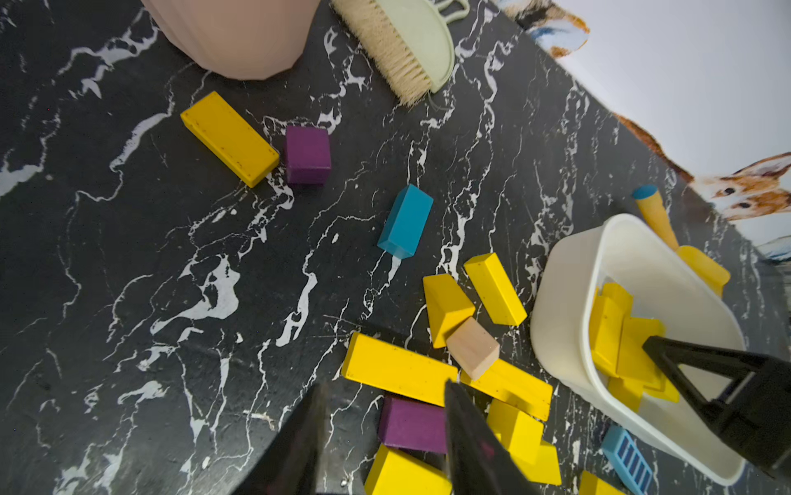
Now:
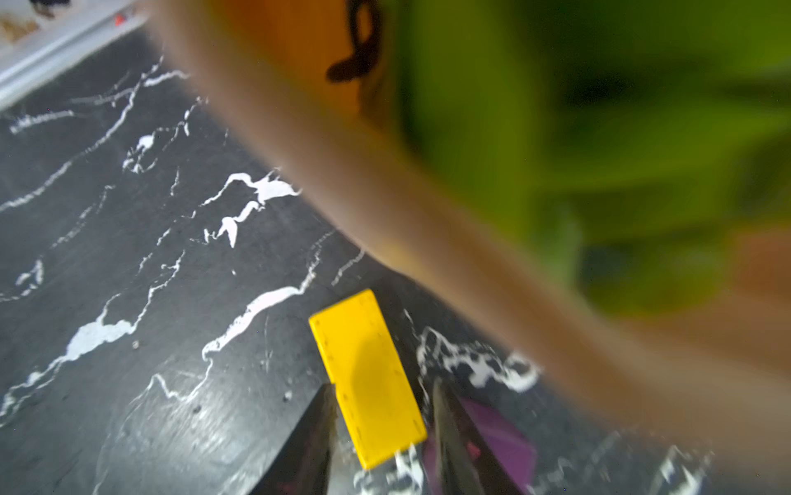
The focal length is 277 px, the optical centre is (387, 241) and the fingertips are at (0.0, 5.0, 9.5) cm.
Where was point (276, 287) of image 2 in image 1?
[149, 116]
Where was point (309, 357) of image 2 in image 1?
[195, 150]
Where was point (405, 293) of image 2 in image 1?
[242, 100]
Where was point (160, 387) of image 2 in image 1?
[86, 197]
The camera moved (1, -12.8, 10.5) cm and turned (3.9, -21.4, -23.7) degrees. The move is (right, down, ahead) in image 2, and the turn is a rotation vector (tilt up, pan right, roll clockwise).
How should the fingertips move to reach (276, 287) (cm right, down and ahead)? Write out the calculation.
In image 1: (149, 116)
Lens distortion: small, but non-square pixels can throw off triangulation
Estimated depth ≈ 12.8 cm
Right of the camera = (x - centre x) × depth / focal length = (276 - 387) × 12.8 / 277 = -5.1 cm
Down from the camera = (y - centre y) × depth / focal length = (287 - 241) × 12.8 / 277 = 2.1 cm
From the fingertips = (right, down, depth) - fingertips = (-5.1, 2.1, 12.8) - (0.0, 5.0, 9.5) = (-5.1, -2.9, 3.3) cm
If I closed now, would that point be between the fingertips? no
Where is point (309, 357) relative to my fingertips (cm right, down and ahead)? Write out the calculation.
In image 1: (195, 150)
Lens distortion: small
With the camera's turn undone = (195, 150) rotated by (-3.9, 21.4, 23.7) degrees = (360, 142)
Parallax in y = 142 - 357 = -215 px
Pixels from centre = 142 - 241 = -99 px
Depth = (focal length × move down - pixels from centre × move ahead) / parallax = (277 × (-12.8) - (-99) × 10.5) / (-215) = (-3545.6 - (-1039.5)) / (-215) = -2506.1 / (-215) = 11.7 cm
Right of the camera ≈ -3.3 cm
Down from the camera ≈ 4.6 cm
From the fingertips = (right, down, depth) - fingertips = (-3.3, 4.6, 11.7) - (0.0, 5.0, 9.5) = (-3.3, -0.4, 2.2) cm
If I closed now, would that point be between the fingertips? no
